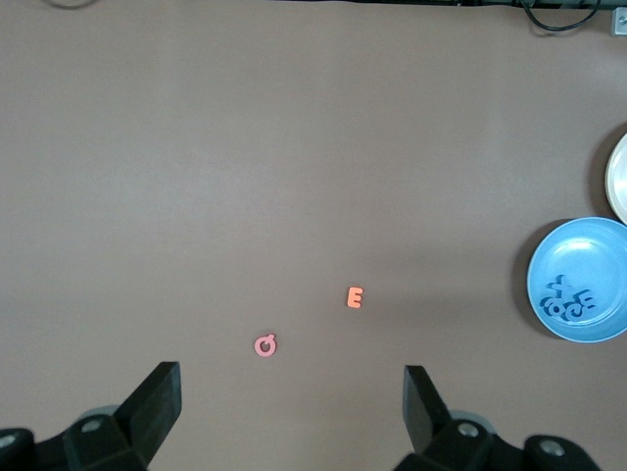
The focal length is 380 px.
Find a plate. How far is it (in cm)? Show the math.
Position in the image: (578, 267)
Edge pixels: (577, 220), (577, 340)
Apparent size = 340 − 220 = 120 px
True size ≈ 19.1 cm
Distance = focal length × true size / apparent size = 380 × 19.1 / 120 = 60.5 cm
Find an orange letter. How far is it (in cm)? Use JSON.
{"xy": [356, 291], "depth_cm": 60.5}
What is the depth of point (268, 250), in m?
0.607
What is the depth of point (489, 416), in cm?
62.6
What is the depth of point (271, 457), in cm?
62.5
